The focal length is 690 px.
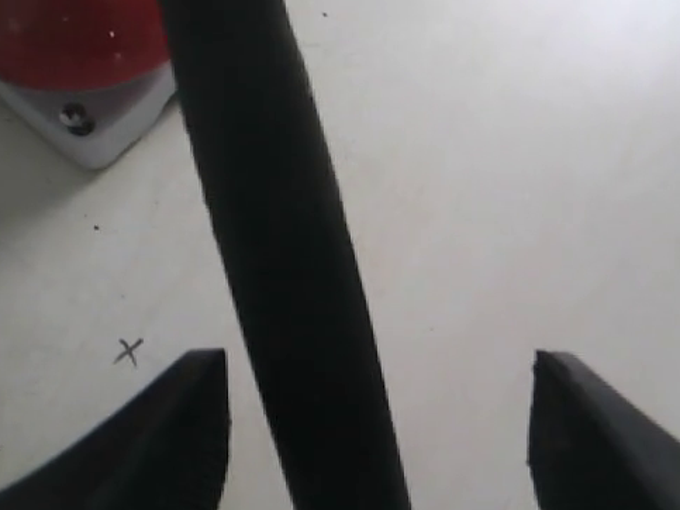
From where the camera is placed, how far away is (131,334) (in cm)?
23.0

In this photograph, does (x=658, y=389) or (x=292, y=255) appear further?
(x=658, y=389)

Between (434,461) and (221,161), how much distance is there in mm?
171

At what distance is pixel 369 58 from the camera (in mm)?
274

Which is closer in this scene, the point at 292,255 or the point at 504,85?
the point at 292,255

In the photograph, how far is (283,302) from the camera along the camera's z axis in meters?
0.10

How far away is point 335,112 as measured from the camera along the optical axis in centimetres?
26.5

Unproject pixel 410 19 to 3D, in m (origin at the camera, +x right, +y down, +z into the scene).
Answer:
(0.029, -0.098, 0.283)

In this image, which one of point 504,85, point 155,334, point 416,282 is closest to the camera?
point 155,334

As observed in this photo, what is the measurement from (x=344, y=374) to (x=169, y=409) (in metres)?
0.02

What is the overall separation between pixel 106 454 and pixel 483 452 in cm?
17.8

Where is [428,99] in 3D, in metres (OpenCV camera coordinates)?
(0.036, -0.062, 0.273)

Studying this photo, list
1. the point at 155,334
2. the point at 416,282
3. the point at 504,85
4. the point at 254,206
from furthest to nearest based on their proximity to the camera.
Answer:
the point at 504,85 > the point at 416,282 > the point at 155,334 > the point at 254,206

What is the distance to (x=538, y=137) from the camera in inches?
10.91

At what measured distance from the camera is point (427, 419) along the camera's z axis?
23.9cm

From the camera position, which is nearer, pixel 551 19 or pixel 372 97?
pixel 372 97

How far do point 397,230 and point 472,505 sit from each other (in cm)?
9.7

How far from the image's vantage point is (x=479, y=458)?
23.8 cm

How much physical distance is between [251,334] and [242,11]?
4.3 cm

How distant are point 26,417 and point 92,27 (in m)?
0.12

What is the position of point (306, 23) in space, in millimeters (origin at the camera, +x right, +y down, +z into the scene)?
(-14, -93, 274)

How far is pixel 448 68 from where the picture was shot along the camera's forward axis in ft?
0.92

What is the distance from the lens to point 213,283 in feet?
0.79
